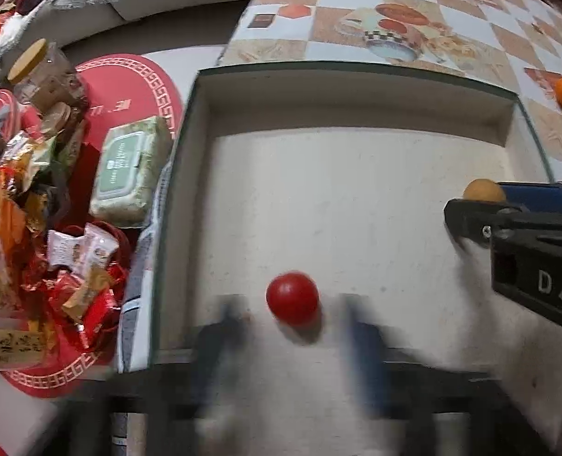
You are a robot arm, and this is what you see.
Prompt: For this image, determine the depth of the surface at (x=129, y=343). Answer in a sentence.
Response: Relative to the camera, the surface at (x=129, y=343) sits at a depth of 138 mm.

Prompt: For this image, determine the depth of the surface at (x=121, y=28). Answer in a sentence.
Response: Relative to the camera, the surface at (x=121, y=28) sits at a depth of 1083 mm.

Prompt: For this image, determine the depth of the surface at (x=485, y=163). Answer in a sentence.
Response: Relative to the camera, the surface at (x=485, y=163) sits at a depth of 146 mm.

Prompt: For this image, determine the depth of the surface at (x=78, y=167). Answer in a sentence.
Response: Relative to the camera, the surface at (x=78, y=167) sits at a depth of 343 mm.

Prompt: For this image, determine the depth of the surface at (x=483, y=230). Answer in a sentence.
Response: Relative to the camera, the surface at (x=483, y=230) sits at a depth of 98 mm.

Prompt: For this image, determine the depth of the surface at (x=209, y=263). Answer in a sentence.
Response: Relative to the camera, the surface at (x=209, y=263) sits at a depth of 141 mm.

